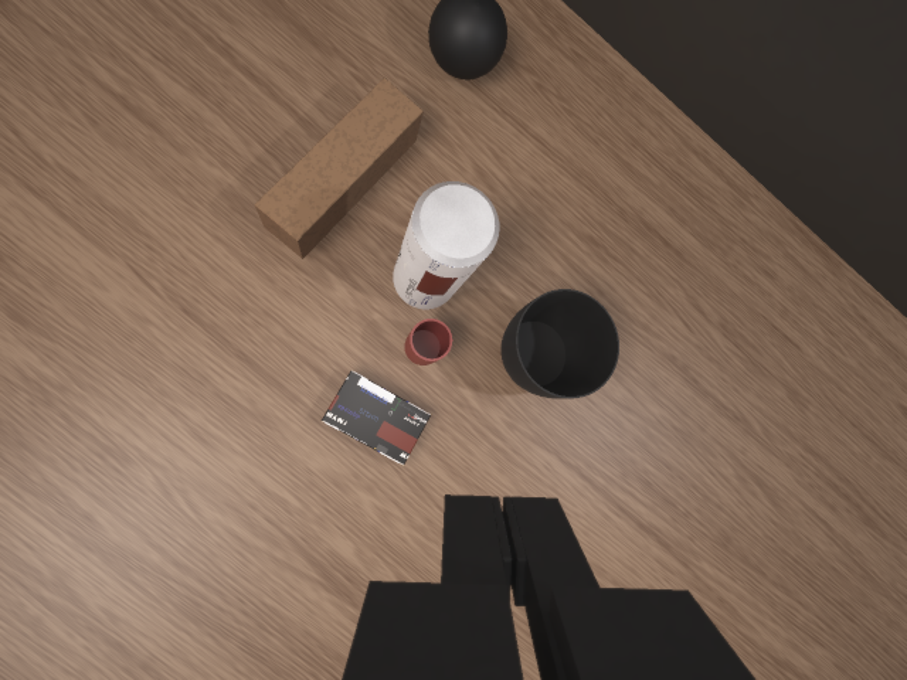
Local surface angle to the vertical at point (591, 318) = 3°
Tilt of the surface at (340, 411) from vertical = 90°
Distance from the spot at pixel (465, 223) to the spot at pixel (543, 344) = 172 mm
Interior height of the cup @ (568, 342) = 69 mm
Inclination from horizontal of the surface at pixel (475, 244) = 1°
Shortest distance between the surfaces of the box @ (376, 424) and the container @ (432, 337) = 30 mm
